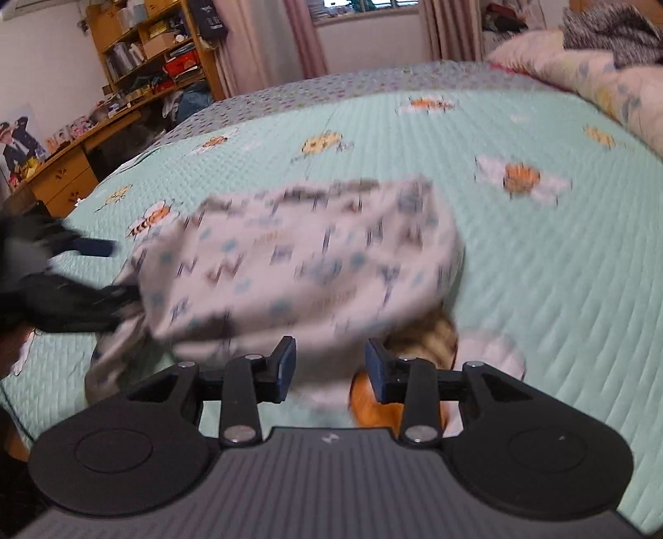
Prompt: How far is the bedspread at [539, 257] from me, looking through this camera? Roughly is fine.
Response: Approximately 226 mm.

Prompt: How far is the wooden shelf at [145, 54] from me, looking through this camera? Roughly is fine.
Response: Approximately 1636 mm.

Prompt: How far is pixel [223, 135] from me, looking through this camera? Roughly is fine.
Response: Approximately 788 mm.

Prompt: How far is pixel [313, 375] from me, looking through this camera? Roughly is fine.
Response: Approximately 180 mm.

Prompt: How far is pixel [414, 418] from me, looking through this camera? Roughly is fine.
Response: Approximately 62 mm.

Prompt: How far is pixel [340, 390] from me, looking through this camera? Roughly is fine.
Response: Approximately 182 mm.

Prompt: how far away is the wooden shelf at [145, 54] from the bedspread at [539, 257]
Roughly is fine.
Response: roughly 2710 mm

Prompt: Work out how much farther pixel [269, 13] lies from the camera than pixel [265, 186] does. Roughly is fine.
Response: Close to 1256 mm.

